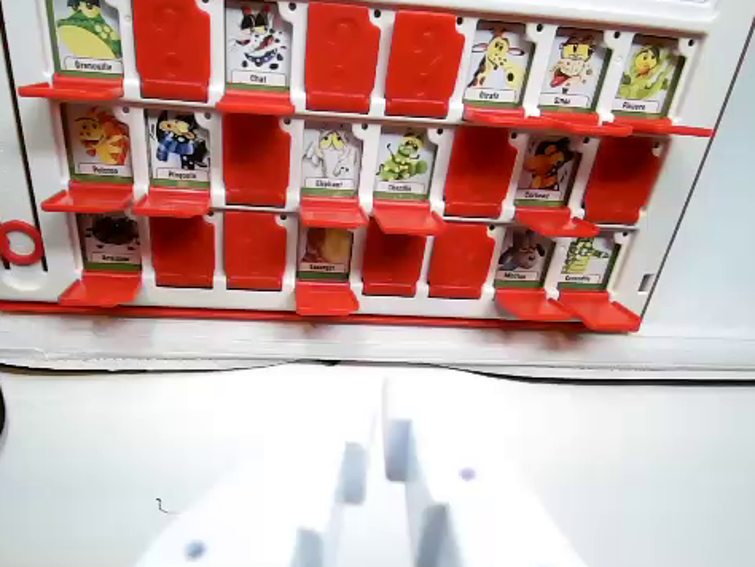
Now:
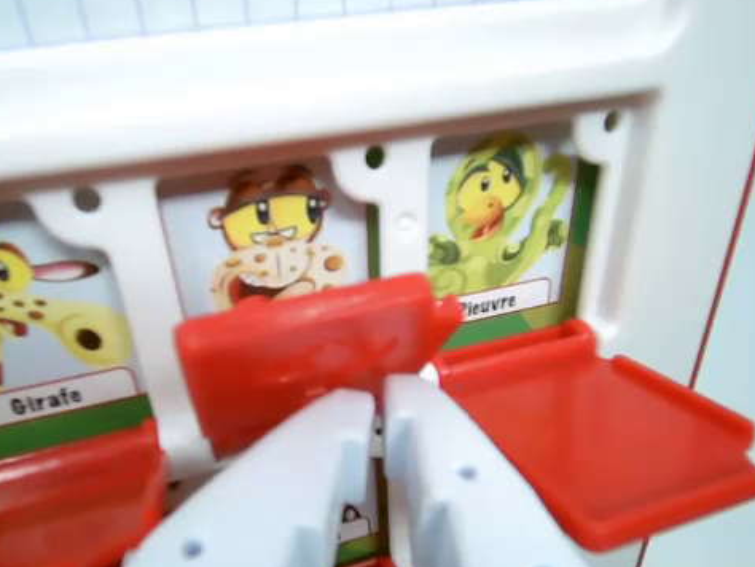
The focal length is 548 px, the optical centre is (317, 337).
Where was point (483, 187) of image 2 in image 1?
[644, 58]
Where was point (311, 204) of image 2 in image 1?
[589, 48]
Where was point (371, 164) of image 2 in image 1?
[615, 37]
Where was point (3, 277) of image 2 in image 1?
[500, 49]
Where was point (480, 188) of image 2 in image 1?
[643, 58]
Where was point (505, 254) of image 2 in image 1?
[645, 86]
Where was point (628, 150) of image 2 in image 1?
[694, 54]
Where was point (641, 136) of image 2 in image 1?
[699, 49]
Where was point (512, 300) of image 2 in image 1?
[643, 106]
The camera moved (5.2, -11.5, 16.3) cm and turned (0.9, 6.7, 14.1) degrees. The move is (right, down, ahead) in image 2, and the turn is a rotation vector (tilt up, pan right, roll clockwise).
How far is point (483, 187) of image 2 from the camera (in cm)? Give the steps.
In image 1: (644, 58)
Lens distortion: small
Corrected for the turn = (644, 58) rotated by (-0.9, -6.7, -14.1) degrees = (491, 24)
Shift in y = 24 − 187 = -163 px
Pixels from centre = 24 − 337 = -313 px
Depth = (focal length × move down − pixels from centre × move ahead) / shift = (548 × (-11.5) − (-313) × 16.3) / (-163) = (-6302 − (-5101.9)) / (-163) = -1200.1 / (-163) = 7.4 cm
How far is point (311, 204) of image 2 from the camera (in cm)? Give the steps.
In image 1: (589, 48)
Lens distortion: small
Corrected for the turn = (589, 48) rotated by (-0.9, -6.7, -14.1) degrees = (440, 24)
Shift in y = 24 − 204 = -180 px
Pixels from centre = 24 − 337 = -313 px
Depth = (focal length × move down − pixels from centre × move ahead) / shift = (548 × (-11.5) − (-313) × 16.3) / (-180) = (-6302 − (-5101.9)) / (-180) = -1200.1 / (-180) = 6.7 cm
